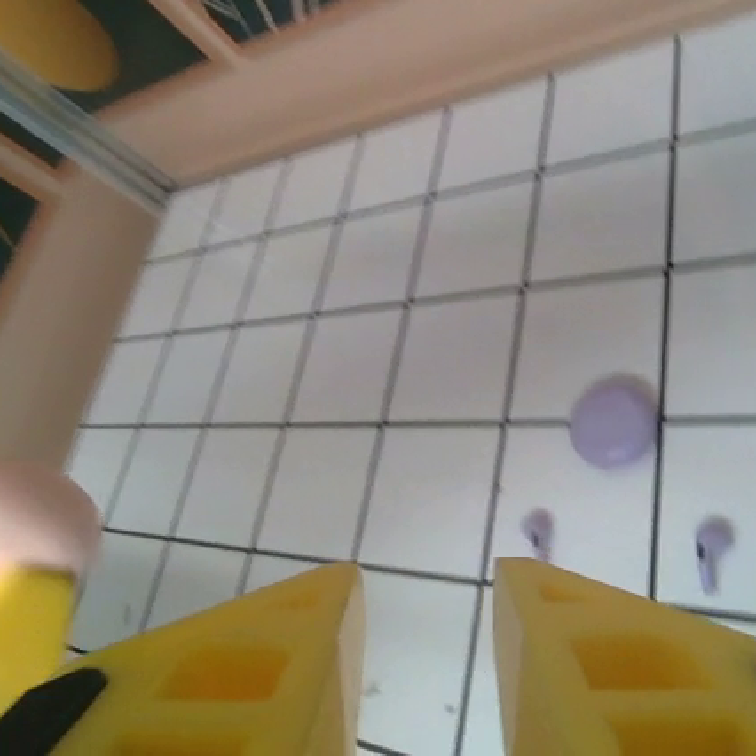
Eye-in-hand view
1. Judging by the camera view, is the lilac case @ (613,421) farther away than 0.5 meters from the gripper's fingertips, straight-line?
no
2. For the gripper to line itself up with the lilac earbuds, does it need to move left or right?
right
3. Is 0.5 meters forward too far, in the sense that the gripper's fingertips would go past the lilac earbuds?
yes
